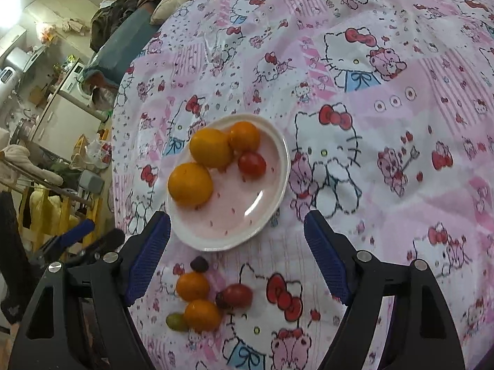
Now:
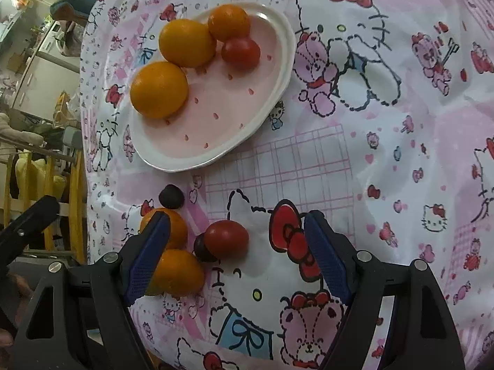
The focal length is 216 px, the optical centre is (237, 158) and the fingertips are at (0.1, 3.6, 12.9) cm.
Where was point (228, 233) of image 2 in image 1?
[239, 291]
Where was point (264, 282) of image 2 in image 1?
[261, 322]
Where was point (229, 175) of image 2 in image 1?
[242, 254]
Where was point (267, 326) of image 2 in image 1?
[262, 350]
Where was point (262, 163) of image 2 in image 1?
[263, 248]
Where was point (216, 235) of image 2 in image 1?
[231, 292]
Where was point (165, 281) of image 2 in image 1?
[193, 320]
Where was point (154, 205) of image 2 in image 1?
[184, 268]
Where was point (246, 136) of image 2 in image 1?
[254, 233]
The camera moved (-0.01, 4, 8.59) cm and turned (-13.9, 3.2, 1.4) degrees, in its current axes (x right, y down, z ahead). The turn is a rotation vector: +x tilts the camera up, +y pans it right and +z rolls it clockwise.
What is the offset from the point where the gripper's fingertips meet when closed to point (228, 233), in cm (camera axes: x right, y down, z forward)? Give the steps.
Same point in image 1: (239, 291)
Lens distortion: too large to triangulate
Depth ≈ 14.4 cm
Right of the camera ≈ -0.6 cm
Down from the camera ≈ 5.3 cm
From the fingertips = (right, down, depth) − fingertips = (-0.6, 5.3, 14.4) − (0.1, 3.6, 12.9) = (-0.7, 1.7, 1.5) cm
Between the fingers? no
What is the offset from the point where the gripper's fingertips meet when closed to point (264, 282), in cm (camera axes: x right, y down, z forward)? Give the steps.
Same point in image 1: (261, 322)
Lens distortion: too large to triangulate
Depth ≈ 13.4 cm
Right of the camera ≈ 1.9 cm
Down from the camera ≈ 8.8 cm
From the fingertips = (right, down, depth) − fingertips = (1.9, 8.8, 13.4) − (0.1, 3.6, 12.9) = (1.8, 5.2, 0.5) cm
Between the fingers? no
